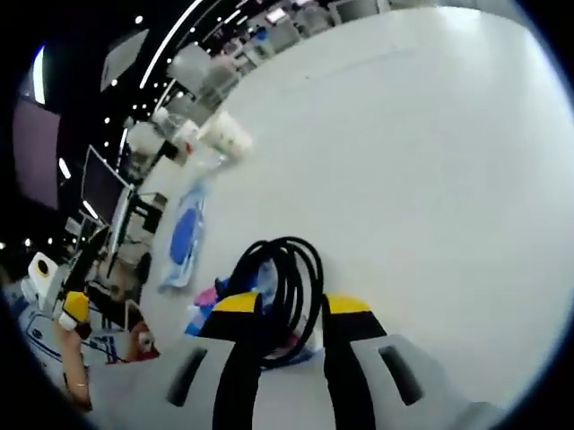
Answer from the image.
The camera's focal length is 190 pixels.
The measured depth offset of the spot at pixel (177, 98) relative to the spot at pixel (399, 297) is 3606 millimetres.
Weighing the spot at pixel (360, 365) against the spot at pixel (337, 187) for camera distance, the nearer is the spot at pixel (360, 365).
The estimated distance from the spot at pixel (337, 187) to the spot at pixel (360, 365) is 141 millimetres.
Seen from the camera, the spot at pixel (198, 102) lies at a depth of 3204 millimetres.
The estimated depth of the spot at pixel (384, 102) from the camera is 174 millimetres.
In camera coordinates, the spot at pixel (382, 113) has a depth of 170 millimetres.
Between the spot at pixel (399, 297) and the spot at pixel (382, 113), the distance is 180 millimetres.
